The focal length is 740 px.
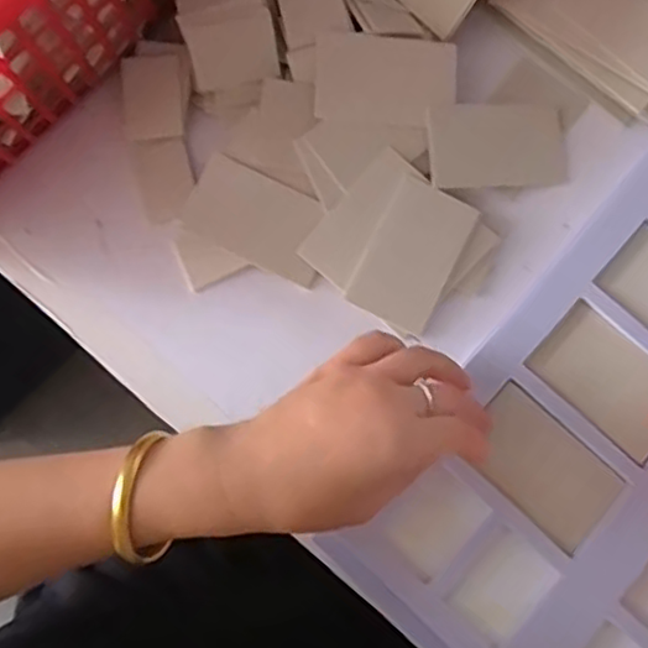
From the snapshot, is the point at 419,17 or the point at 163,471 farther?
the point at 419,17

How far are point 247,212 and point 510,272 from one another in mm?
169

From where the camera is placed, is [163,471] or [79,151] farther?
[79,151]

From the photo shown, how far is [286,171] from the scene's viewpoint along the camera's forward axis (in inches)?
17.96

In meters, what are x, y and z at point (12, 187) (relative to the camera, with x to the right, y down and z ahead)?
(-0.203, -0.090, 0.500)

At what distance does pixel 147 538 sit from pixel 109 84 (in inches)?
11.93

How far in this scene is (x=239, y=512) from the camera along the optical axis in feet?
1.142

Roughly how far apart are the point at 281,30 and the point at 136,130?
0.115 meters

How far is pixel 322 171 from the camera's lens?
454 millimetres

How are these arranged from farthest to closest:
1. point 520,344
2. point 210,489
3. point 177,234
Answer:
point 177,234
point 520,344
point 210,489

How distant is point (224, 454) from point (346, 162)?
0.650 ft

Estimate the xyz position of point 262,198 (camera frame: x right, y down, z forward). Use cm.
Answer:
(-3.8, -7.8, 46.2)

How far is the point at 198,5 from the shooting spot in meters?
0.457

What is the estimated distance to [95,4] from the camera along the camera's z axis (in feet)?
1.368

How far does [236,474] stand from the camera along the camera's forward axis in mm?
345

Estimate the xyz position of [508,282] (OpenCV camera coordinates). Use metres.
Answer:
(0.116, -0.026, 0.453)

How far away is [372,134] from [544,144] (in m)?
0.113

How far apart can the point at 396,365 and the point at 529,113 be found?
8.09 inches

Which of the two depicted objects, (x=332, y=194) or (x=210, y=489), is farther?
(x=332, y=194)

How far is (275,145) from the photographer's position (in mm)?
453

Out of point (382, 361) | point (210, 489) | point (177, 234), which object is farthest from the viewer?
point (177, 234)

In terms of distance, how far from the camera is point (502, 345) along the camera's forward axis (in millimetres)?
432

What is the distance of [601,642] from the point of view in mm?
401
